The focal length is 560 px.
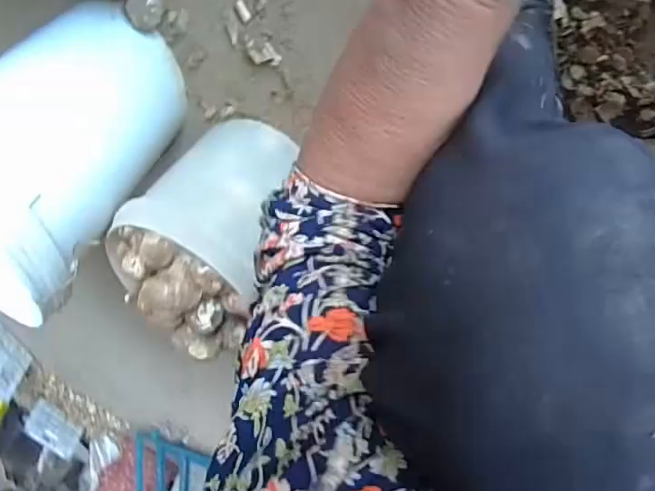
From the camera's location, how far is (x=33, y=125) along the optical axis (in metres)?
0.567

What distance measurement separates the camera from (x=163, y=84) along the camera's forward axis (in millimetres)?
727

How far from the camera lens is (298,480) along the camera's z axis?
0.560 ft

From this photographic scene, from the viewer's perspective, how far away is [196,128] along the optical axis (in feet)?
2.567

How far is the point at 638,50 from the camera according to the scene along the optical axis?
1.492 feet

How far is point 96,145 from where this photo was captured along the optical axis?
2.040 ft
